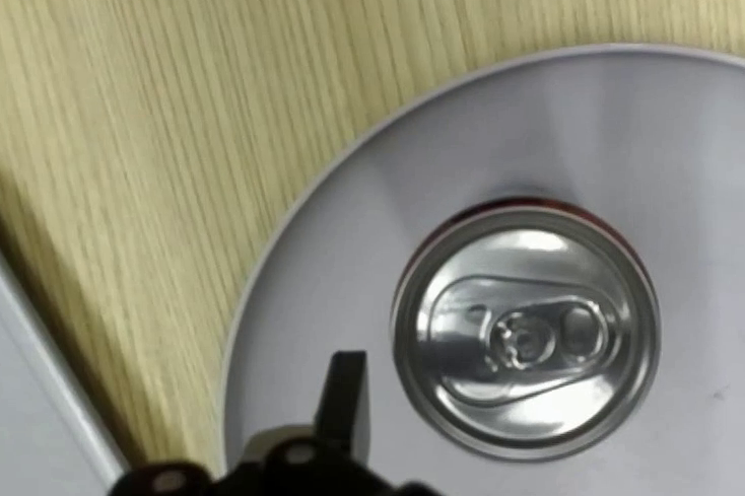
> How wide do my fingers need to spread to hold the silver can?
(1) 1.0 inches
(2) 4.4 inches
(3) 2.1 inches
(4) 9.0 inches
(3)
